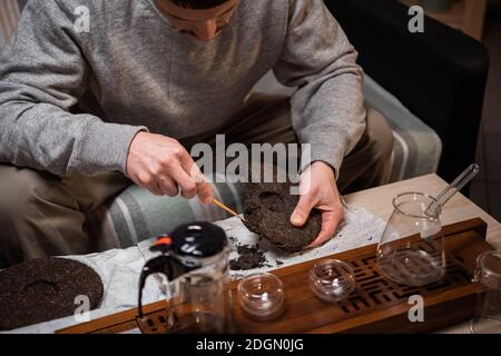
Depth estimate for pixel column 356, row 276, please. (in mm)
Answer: 1242mm or so.
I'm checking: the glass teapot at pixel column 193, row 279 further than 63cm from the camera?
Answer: Yes.
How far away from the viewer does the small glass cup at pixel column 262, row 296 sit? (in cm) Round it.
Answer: It's 121cm away.
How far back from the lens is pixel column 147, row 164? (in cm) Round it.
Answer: It's roughly 129cm from the lens.
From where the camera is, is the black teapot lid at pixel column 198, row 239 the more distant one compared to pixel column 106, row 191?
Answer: No.
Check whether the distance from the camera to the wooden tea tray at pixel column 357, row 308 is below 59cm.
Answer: No.
